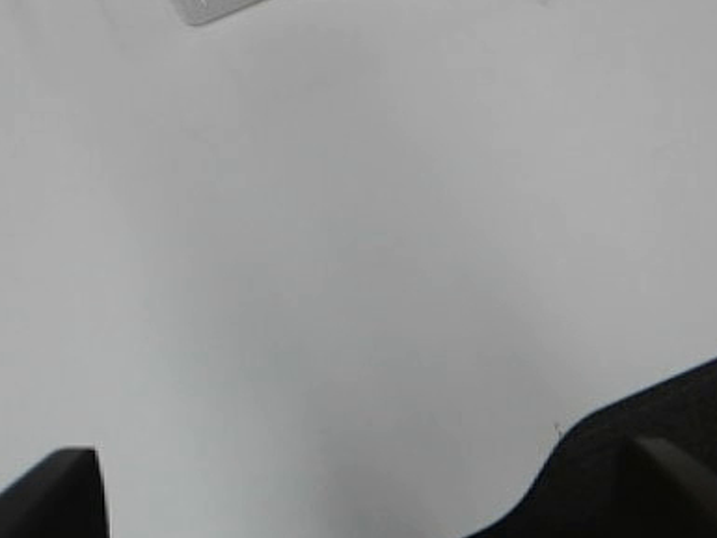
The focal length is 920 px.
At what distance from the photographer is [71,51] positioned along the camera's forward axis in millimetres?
410

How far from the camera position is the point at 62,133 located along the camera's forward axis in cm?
40.2

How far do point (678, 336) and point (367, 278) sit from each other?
132 millimetres

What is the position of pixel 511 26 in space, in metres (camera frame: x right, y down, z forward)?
(0.068, -0.108, 0.411)

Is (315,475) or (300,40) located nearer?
(315,475)

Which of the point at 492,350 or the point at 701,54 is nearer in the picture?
the point at 492,350

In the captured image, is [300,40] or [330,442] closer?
[330,442]

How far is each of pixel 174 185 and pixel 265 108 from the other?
0.052 meters

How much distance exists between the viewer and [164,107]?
405 millimetres

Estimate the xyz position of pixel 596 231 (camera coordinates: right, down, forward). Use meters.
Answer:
(0.102, -0.016, 0.393)

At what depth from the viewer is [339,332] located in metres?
0.385

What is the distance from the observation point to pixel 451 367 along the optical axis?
1.251 ft

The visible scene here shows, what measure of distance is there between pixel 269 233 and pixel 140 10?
0.391 feet

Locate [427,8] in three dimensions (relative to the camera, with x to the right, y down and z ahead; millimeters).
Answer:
(31, -117, 413)

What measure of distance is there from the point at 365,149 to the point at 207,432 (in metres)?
0.138

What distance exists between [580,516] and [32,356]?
2.663 ft

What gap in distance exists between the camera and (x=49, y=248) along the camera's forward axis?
0.392 meters

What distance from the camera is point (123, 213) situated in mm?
395

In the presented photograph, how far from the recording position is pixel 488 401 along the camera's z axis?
379 millimetres

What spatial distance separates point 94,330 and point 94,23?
139 millimetres

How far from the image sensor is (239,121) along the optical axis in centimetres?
40.3
